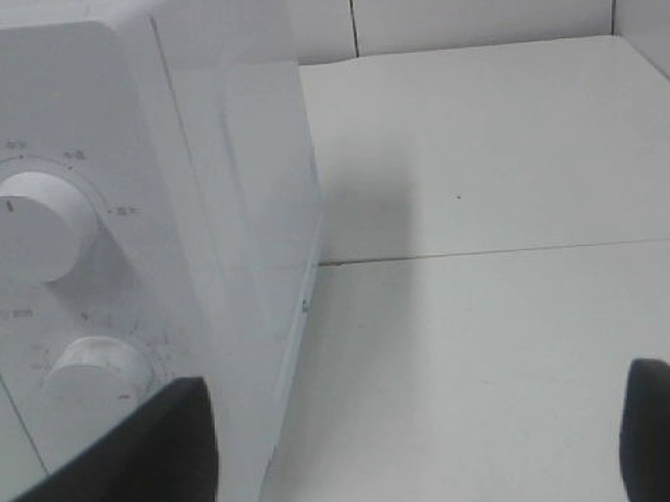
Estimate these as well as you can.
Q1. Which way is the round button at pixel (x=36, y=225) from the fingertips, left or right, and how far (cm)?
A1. For the fingers to line up with the round button at pixel (x=36, y=225), the hand should shift 12.5 centimetres to the left.

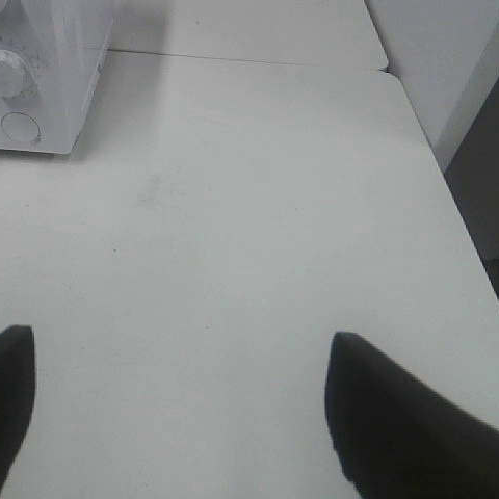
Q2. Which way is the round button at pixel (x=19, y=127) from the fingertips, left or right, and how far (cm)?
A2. For the fingers to line up with the round button at pixel (x=19, y=127), the hand should shift 15.3 centimetres to the left.

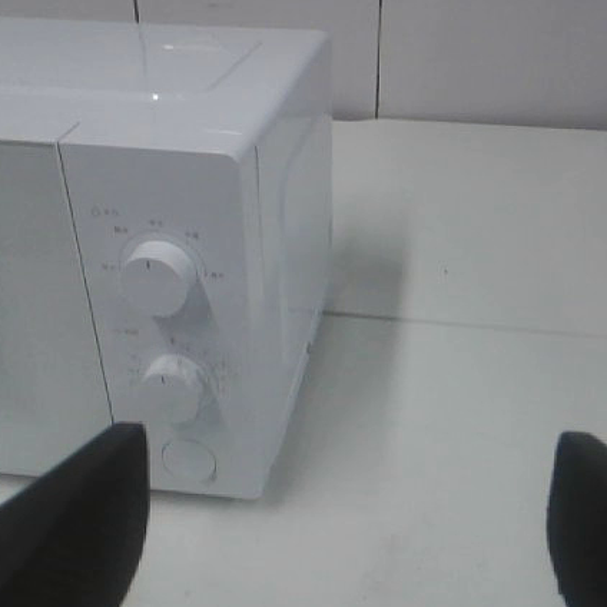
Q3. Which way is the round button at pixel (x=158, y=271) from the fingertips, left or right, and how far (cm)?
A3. For the fingers to line up with the round button at pixel (x=158, y=271), the hand should shift 9.7 centimetres to the left.

